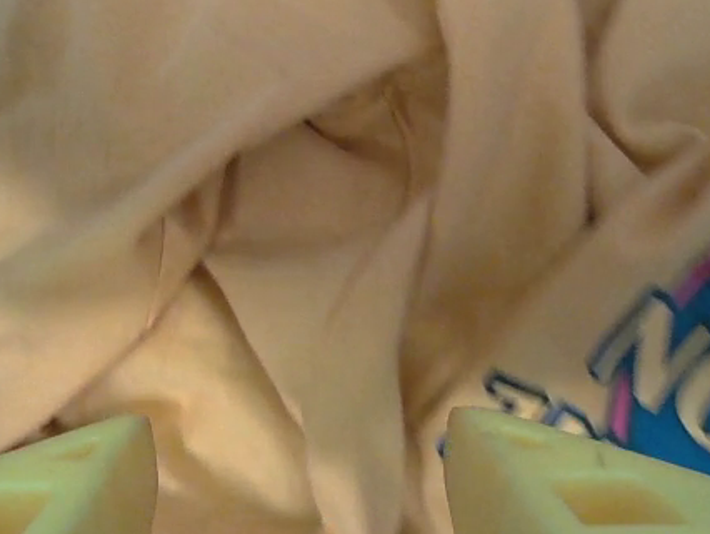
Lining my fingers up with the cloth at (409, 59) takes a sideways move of 27 mm to the right.
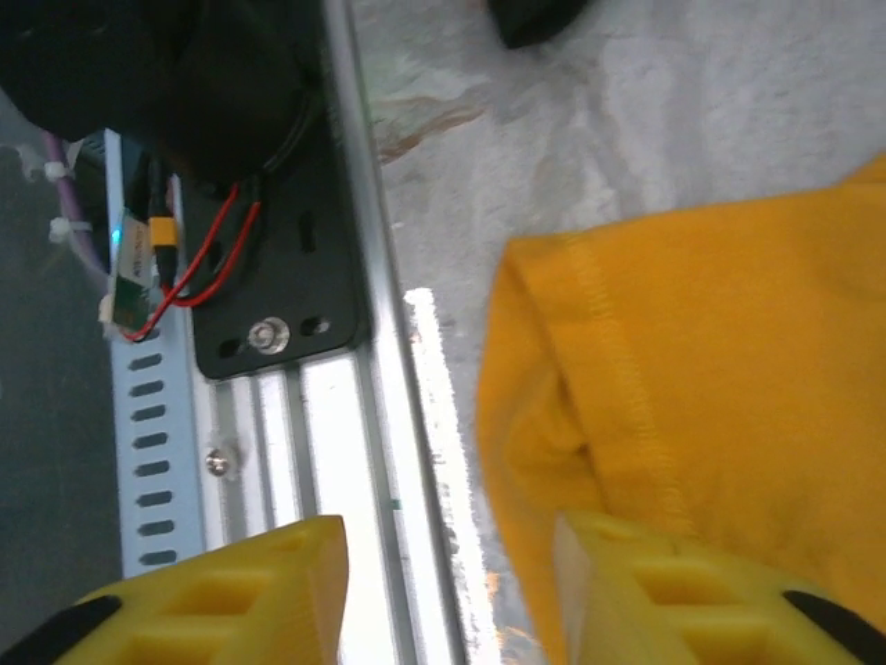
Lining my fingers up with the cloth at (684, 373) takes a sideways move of 67 mm to the right.
